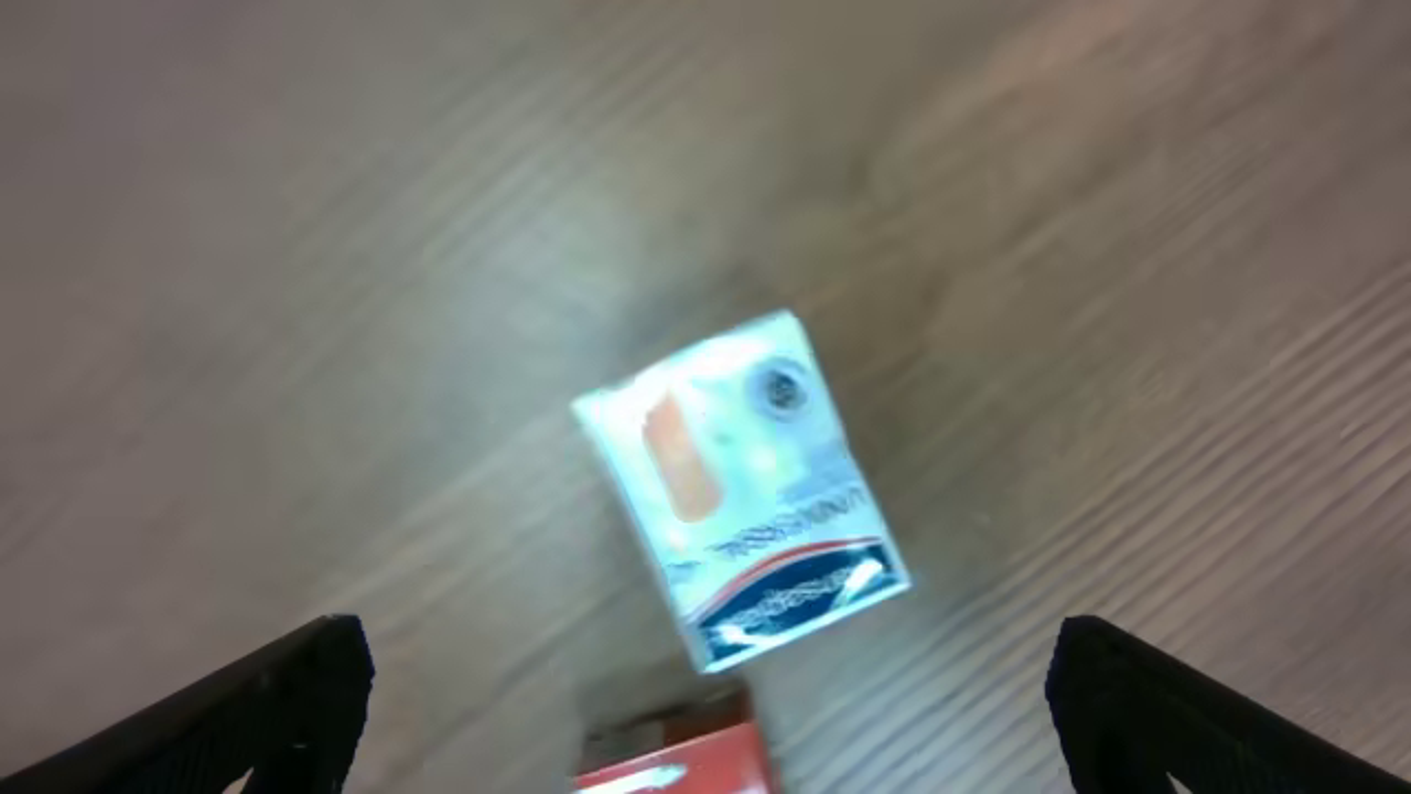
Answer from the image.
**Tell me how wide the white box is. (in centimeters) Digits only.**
7.8

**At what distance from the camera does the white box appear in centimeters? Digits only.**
24.7

